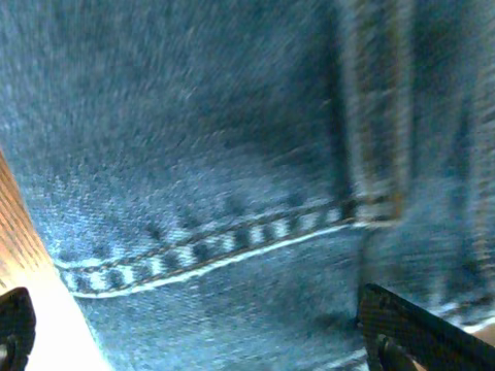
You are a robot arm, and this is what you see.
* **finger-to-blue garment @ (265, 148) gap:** 5.3 centimeters
